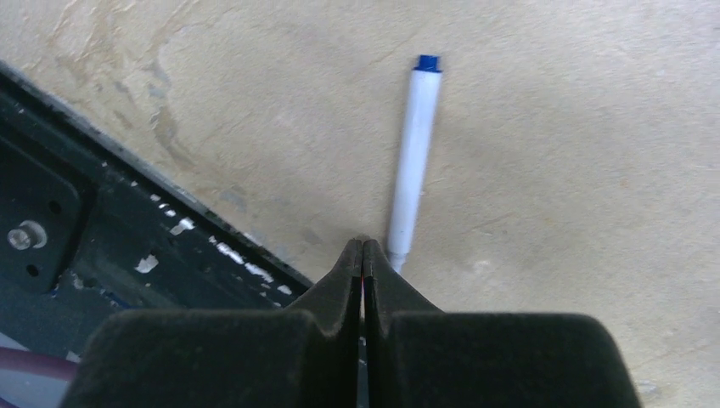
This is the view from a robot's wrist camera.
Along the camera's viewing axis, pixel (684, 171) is 12 cm out.
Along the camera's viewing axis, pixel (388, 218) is 15 cm out.
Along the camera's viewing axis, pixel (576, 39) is 11 cm out.
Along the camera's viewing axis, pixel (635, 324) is 14 cm out.
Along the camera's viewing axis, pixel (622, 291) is 14 cm out.
